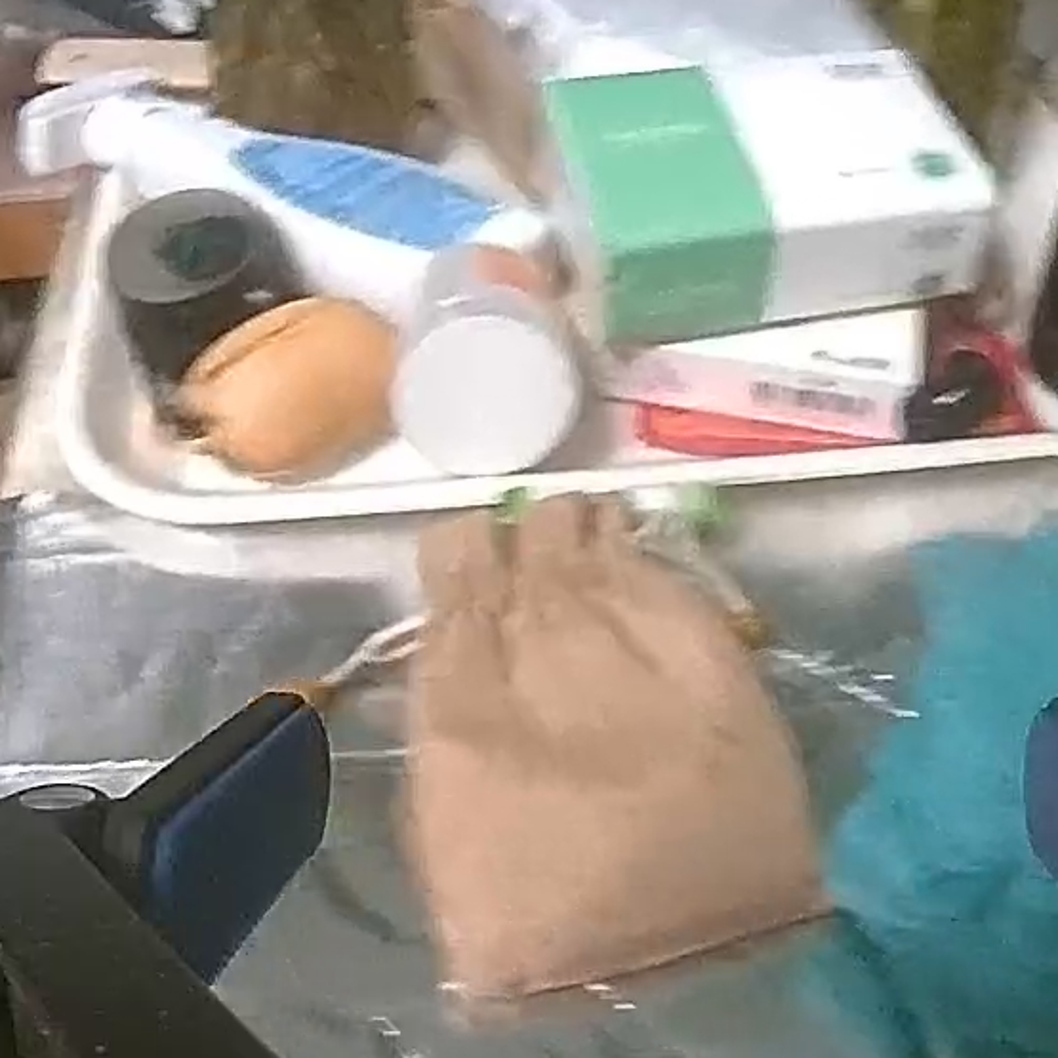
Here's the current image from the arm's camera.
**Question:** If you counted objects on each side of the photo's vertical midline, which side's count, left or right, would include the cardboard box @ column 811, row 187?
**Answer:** Right

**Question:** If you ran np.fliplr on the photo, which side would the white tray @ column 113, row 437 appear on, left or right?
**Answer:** Right

